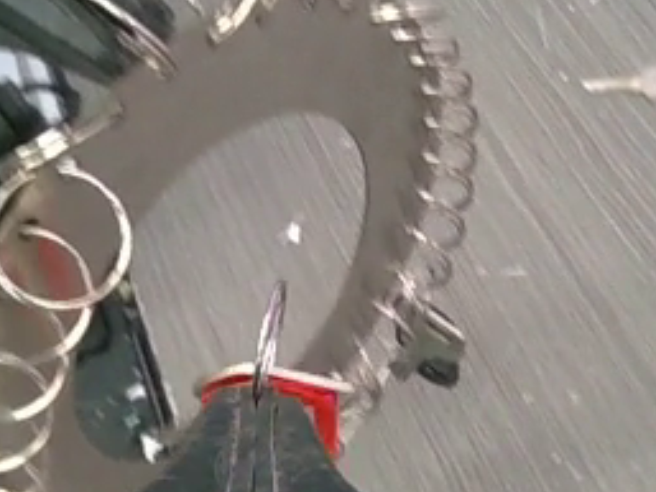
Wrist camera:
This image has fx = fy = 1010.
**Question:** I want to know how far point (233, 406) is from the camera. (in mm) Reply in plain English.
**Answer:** Maybe 134 millimetres.

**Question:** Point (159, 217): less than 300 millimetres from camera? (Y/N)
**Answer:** N.

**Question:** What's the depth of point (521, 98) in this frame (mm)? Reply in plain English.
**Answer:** Somewhere near 611 millimetres.

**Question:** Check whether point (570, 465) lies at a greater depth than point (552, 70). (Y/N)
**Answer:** N.

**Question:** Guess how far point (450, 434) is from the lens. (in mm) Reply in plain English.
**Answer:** Looks like 507 millimetres.

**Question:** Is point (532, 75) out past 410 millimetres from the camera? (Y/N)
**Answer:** Y.

